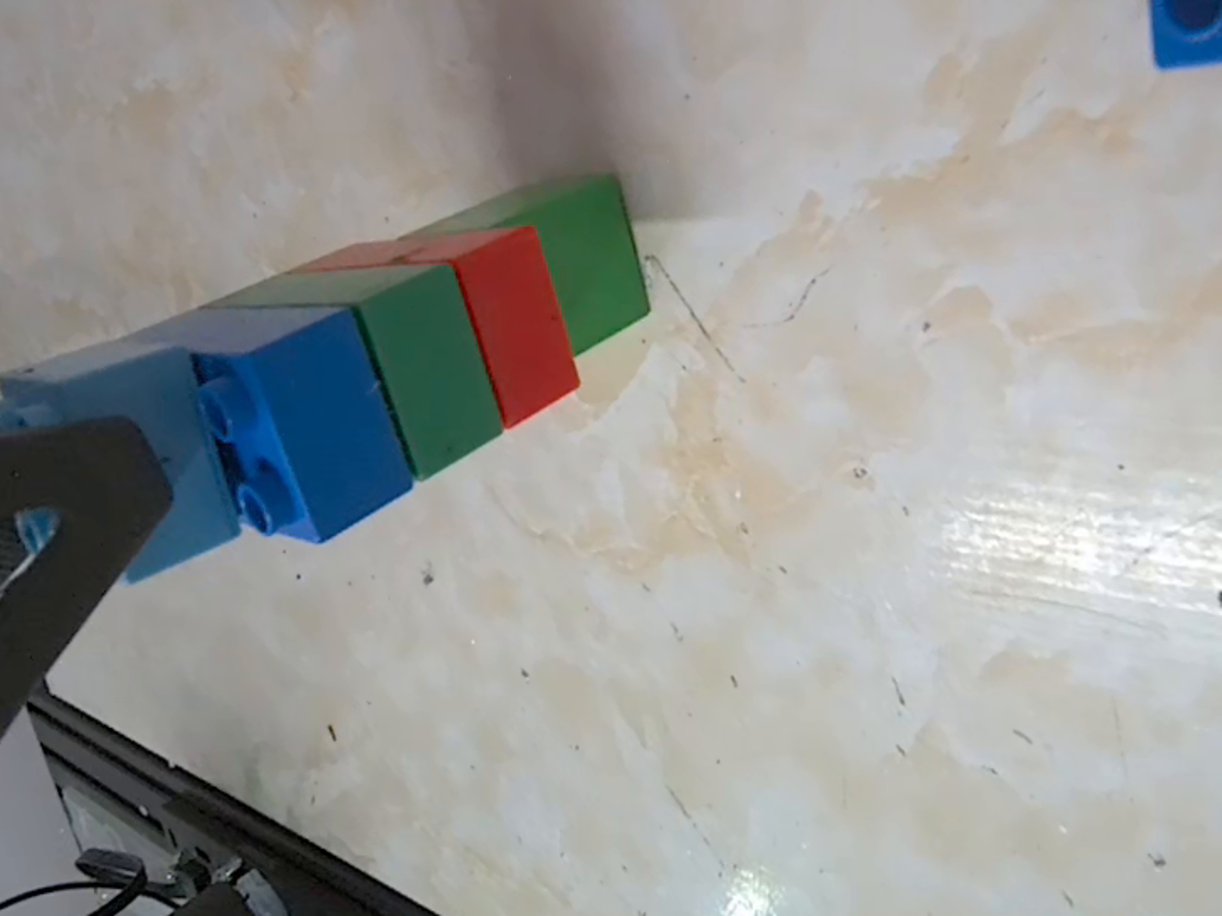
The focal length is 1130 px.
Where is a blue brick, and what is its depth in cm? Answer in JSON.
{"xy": [296, 409], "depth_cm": 18.4}
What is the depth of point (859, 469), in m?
0.240
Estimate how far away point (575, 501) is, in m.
0.304
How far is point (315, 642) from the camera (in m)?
0.430
